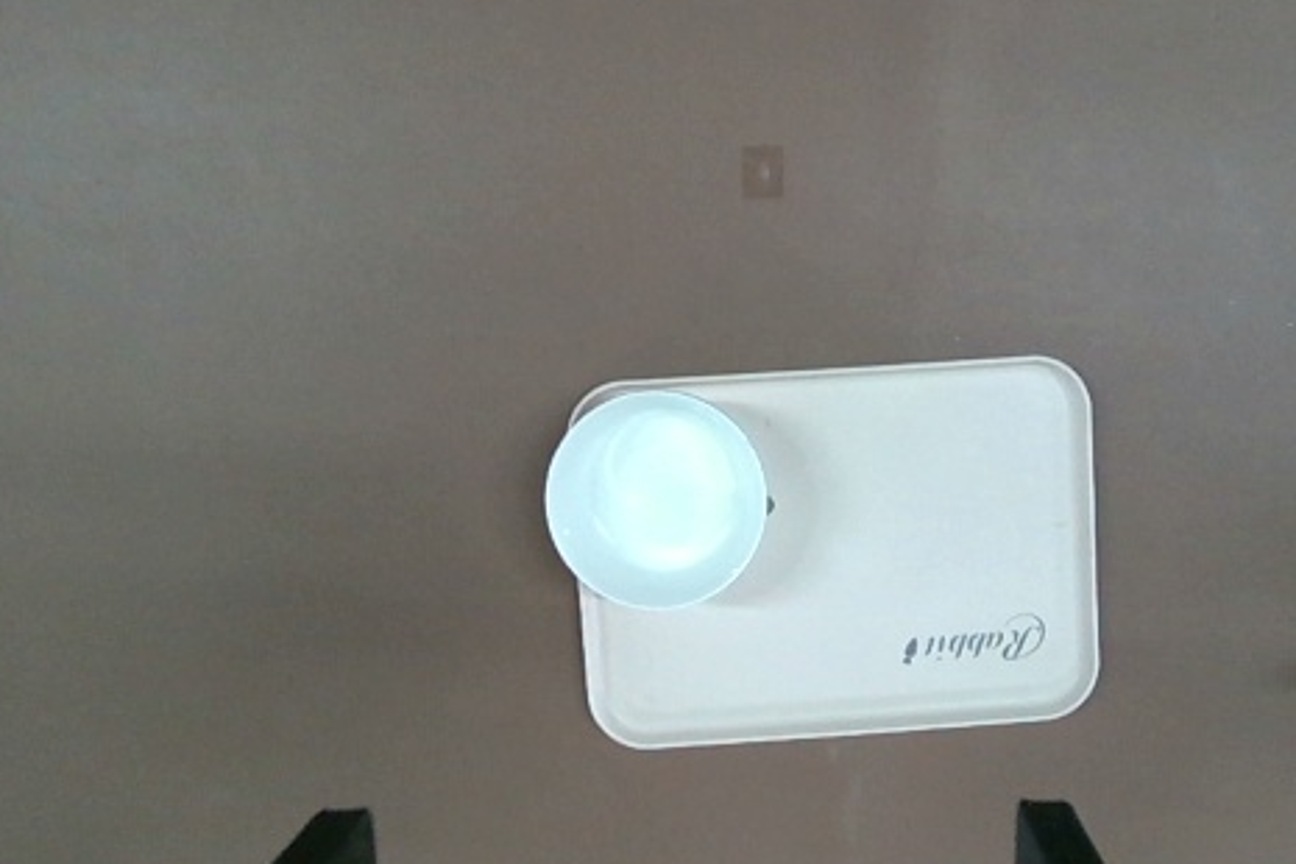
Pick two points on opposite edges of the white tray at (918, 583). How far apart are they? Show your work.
Real size ≈ 21.9 cm
Opposite edges: (826, 372), (849, 734)
Size in pixels = sqrt((849 - 826)^2 + (734 - 372)^2) = 363 px
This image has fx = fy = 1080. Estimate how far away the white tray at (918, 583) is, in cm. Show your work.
Depth = focal length * real size / size in pixels = 1080 * 21.9 / 363 = 65.2 cm
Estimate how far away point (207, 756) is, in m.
0.644
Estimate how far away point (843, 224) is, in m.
0.625
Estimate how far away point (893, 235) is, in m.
0.627
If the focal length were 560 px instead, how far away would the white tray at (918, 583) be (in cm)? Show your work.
Depth = focal length * real size / size in pixels = 560 * 21.9 / 363 = 33.8 cm
